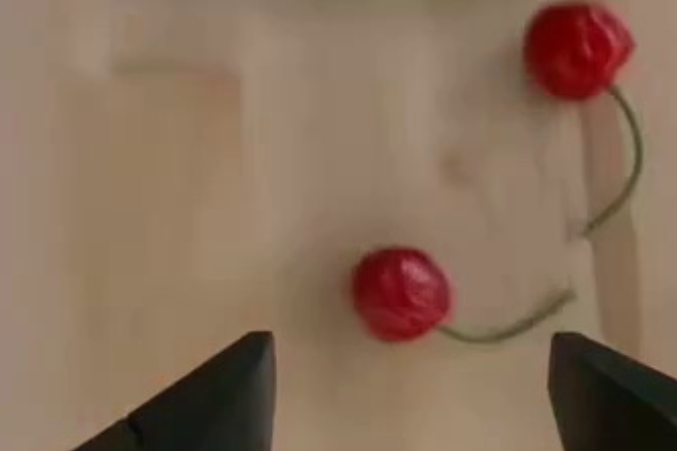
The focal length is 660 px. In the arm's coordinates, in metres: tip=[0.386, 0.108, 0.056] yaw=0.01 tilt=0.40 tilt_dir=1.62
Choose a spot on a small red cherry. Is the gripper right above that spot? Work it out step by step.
Small red cherry: at (399, 281)
Spot straight below the gripper: (415, 333)
Gap right in the image ≈ -0.004 m
Gap up in the image ≈ 0.013 m
Image right, in the arm's axes = (cos(yaw), sin(yaw)) = (cos(0.01), sin(0.01)) = (1.000, 0.010)
Image up, in the arm's axes = (-sin(yaw), cos(yaw)) = (-0.010, 1.000)
Move = gap right × image right + gap up × image up = -0.004 × (1.000, 0.010) + 0.013 × (-0.010, 1.000) = (-0.004, 0.013) m
Target = tip + move = (0.386, 0.108) + (-0.004, 0.013) = (0.382, 0.121) m
Length of the move = √((-0.004)² + 0.013²) = 0.014 m
Lined up (within 0.02 m)? 0.014 < 0.02, so yes
